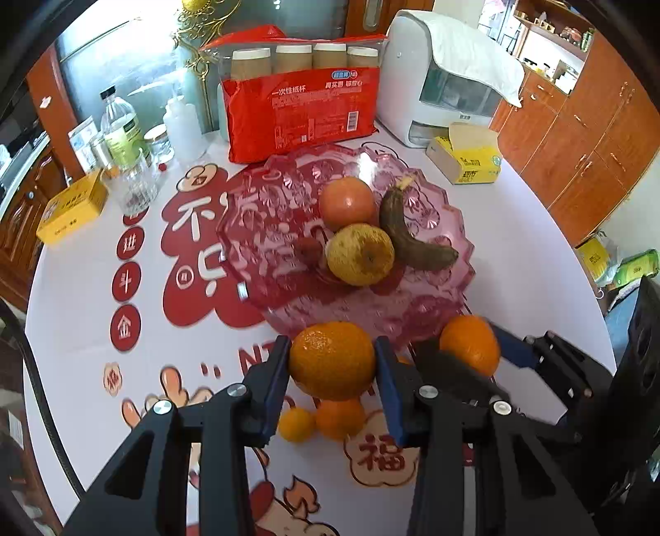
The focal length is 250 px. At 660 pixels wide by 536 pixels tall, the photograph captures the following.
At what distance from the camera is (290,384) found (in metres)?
0.237

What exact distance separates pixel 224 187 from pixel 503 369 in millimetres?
481

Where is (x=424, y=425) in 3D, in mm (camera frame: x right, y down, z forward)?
(30, 45, 65)

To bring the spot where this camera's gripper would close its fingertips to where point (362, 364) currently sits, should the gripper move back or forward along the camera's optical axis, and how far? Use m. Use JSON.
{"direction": "back", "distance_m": 0.027}

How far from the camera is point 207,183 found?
35.9 cm

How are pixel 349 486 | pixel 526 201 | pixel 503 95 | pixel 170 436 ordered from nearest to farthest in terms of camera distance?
pixel 170 436
pixel 349 486
pixel 503 95
pixel 526 201

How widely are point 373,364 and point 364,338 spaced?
0.013m

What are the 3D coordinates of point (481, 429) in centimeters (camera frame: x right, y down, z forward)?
(5.0, 4.9, 6.1)

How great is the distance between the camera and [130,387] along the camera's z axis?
0.207 meters

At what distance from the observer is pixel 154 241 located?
299mm

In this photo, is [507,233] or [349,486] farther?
[507,233]

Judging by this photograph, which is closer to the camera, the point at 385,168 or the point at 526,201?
the point at 385,168

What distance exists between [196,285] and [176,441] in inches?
9.86

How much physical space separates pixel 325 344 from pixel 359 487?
20.4 centimetres

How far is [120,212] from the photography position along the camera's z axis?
32.0 cm

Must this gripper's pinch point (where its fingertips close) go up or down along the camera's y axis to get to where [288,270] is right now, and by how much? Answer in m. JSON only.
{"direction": "up", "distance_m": 0.045}

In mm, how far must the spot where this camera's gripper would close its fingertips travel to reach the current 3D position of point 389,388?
51

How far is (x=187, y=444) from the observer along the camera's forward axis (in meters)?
0.063

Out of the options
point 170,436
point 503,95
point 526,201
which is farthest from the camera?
point 526,201

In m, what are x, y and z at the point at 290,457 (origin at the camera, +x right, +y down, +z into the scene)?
(-0.037, 0.173, 0.202)

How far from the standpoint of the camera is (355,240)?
248mm

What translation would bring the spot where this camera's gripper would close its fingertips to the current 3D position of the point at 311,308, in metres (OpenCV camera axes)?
(-0.016, -0.007, 0.114)

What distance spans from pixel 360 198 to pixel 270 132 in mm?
197

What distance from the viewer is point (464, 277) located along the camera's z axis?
23.3 centimetres

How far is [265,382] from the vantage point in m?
0.083

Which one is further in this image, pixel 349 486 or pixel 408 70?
pixel 408 70
